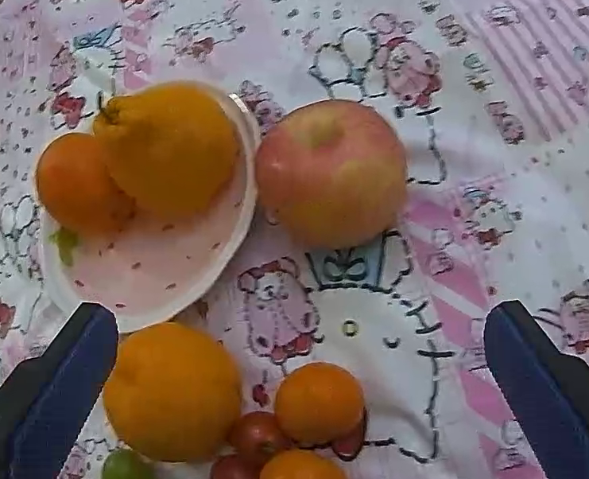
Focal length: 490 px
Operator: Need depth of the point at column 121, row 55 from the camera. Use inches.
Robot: 17.0
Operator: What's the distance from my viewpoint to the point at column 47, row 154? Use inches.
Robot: 12.7
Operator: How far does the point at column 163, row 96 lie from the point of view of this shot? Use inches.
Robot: 11.2
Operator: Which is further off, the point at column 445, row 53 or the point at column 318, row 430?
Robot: point at column 445, row 53
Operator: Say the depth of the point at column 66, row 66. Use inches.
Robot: 18.1
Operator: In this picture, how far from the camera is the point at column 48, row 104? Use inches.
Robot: 17.7
